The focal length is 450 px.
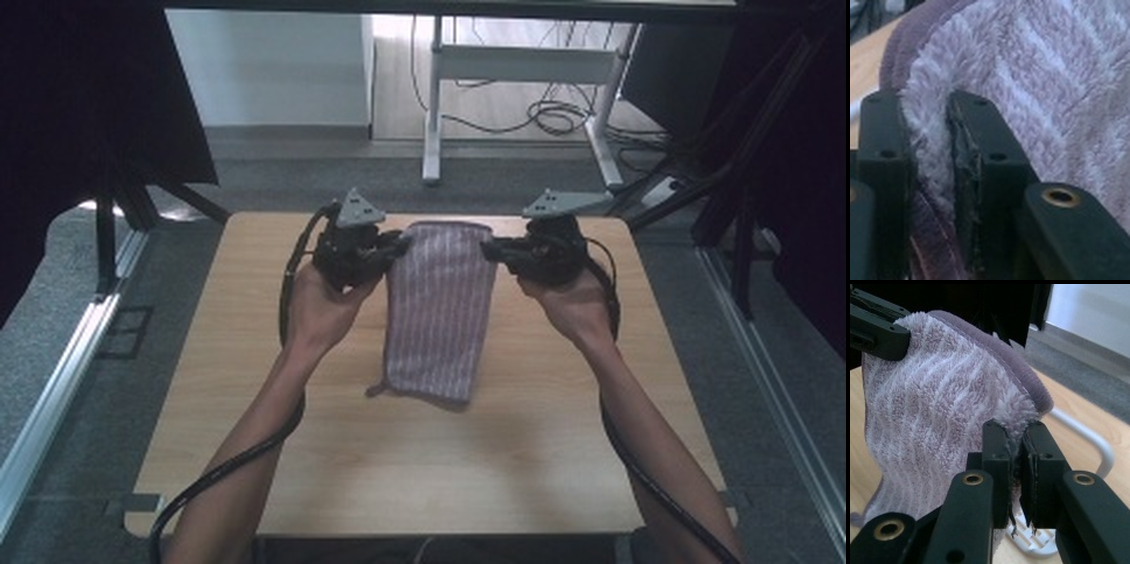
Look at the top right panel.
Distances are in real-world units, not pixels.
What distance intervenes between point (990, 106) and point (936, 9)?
2.7cm

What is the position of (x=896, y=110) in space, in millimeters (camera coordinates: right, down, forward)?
(-20, -6, 94)

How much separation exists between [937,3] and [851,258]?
7.0 centimetres

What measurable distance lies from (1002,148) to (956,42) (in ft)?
0.12

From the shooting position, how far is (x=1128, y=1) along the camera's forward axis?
0.15 metres

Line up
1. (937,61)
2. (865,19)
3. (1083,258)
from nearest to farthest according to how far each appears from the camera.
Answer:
(1083,258) → (937,61) → (865,19)

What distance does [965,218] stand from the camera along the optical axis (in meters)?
0.09

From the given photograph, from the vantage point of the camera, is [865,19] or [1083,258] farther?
[865,19]

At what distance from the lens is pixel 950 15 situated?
108mm

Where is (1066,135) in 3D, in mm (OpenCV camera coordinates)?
(22, -1, 141)

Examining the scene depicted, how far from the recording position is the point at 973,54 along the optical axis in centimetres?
11.4

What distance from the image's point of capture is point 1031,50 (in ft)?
0.42

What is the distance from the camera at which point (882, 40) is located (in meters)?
0.50

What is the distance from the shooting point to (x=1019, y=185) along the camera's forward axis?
83 mm

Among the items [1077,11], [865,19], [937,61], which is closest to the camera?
[937,61]

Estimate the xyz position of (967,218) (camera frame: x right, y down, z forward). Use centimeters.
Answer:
(-0.5, 1.5, 8.8)

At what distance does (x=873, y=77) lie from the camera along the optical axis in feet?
1.50

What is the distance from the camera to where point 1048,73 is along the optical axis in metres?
0.13

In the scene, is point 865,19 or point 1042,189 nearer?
point 1042,189

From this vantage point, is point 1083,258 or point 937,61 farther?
point 937,61
